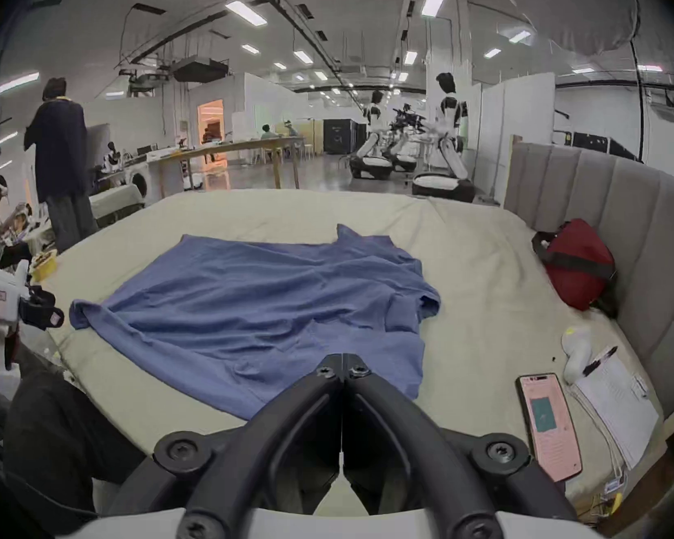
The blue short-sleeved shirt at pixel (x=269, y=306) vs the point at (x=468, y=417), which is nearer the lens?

the point at (x=468, y=417)

